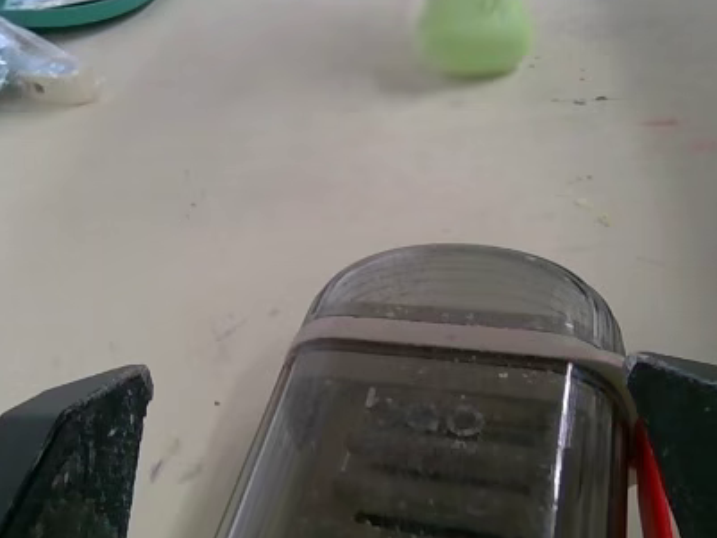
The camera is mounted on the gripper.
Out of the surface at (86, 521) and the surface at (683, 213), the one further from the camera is the surface at (683, 213).
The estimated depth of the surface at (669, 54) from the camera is 11.0 inches.
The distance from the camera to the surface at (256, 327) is 7.7 inches.
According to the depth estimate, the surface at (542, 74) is 11.3 inches from the camera.
